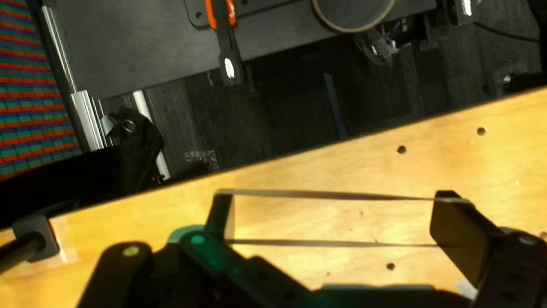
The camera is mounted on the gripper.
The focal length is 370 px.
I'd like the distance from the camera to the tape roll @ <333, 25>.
391 mm
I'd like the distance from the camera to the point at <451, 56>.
1264 mm
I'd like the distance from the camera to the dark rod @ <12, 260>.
408 mm
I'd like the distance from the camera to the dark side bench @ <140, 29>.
419 mm
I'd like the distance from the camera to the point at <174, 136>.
1386 mm
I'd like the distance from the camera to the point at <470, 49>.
1257 mm
